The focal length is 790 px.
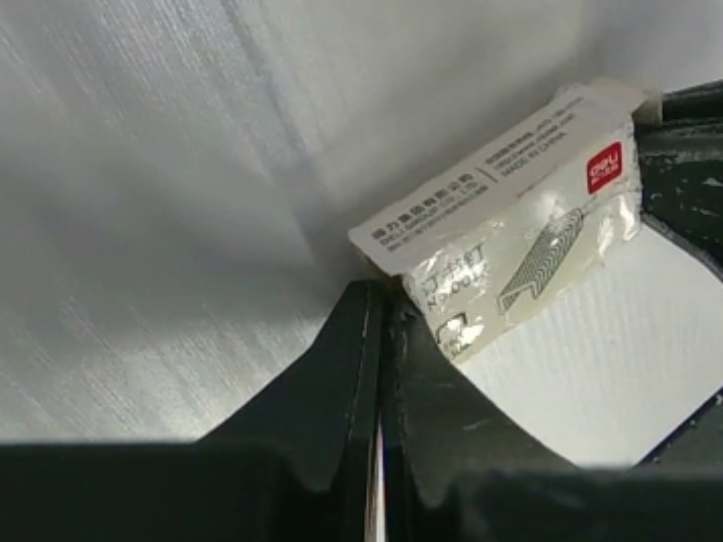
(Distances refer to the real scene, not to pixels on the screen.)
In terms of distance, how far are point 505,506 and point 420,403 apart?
5.8 centimetres

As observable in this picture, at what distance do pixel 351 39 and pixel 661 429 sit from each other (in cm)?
19.7

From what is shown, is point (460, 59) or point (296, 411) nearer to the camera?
point (296, 411)

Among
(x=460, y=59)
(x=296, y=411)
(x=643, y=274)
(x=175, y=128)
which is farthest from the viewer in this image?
(x=643, y=274)

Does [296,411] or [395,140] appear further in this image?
[395,140]

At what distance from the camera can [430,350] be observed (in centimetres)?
10.9

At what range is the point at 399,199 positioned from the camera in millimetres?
142

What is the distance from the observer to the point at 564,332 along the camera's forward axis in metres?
0.197

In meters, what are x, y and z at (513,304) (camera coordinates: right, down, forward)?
(0.028, 0.006, 0.145)

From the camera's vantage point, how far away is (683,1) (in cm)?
15.7

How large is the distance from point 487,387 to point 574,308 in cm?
2.9

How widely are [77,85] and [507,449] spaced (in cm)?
6.9

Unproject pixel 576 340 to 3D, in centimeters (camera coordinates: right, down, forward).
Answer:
(5.5, 1.8, 20.3)

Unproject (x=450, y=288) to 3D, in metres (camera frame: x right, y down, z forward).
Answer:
(0.015, 0.003, 0.133)

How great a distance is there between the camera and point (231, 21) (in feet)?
0.351

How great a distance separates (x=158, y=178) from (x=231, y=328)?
33mm

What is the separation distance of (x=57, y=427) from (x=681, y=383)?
197 mm

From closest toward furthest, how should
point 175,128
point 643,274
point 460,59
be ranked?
point 175,128, point 460,59, point 643,274

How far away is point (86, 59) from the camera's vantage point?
99 millimetres

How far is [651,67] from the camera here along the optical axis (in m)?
0.162

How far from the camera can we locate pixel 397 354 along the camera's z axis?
108mm

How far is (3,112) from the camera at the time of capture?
0.318ft

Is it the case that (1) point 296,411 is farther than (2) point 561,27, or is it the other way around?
(2) point 561,27
